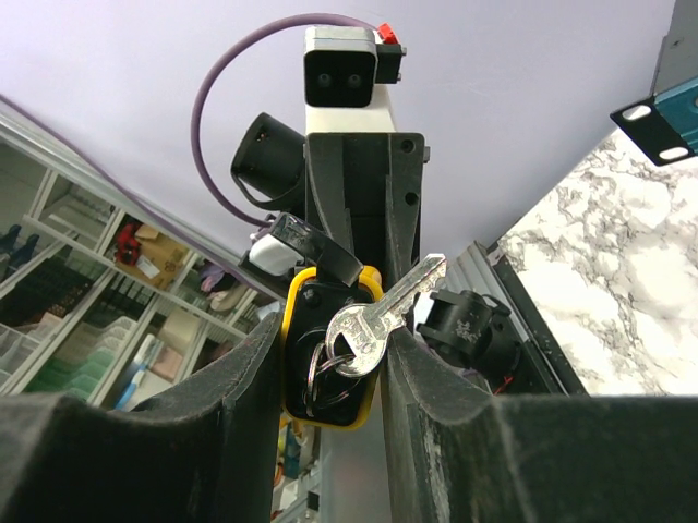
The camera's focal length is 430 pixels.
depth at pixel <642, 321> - 18.4 inches
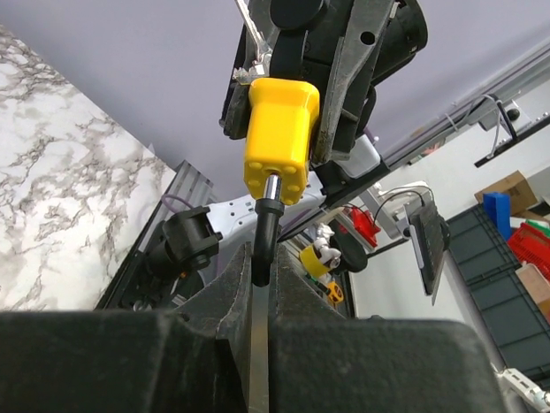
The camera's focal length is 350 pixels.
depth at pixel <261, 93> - 5.0 inches
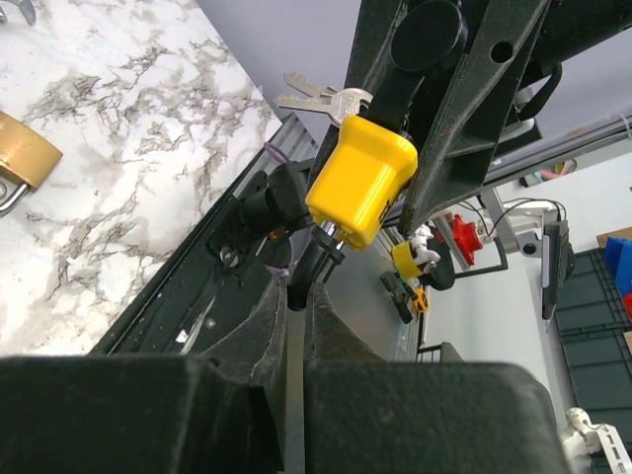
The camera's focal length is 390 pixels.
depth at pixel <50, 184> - 15.1 inches
